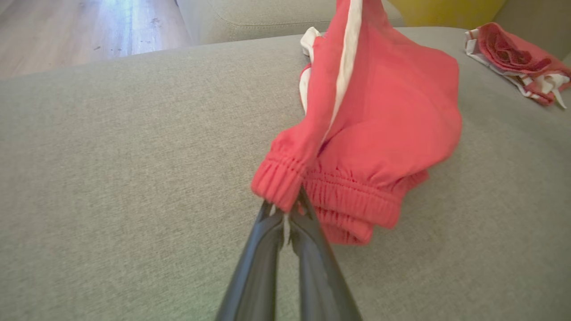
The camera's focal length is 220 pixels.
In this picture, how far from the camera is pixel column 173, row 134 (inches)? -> 7.2 inches.
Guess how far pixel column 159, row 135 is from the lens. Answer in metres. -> 0.180 metres.
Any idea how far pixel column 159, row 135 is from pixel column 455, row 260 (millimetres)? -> 245 millimetres.
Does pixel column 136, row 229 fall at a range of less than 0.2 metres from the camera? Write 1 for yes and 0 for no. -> 1
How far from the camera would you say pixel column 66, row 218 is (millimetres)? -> 134 millimetres.
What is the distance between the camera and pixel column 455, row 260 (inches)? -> 5.9 inches.
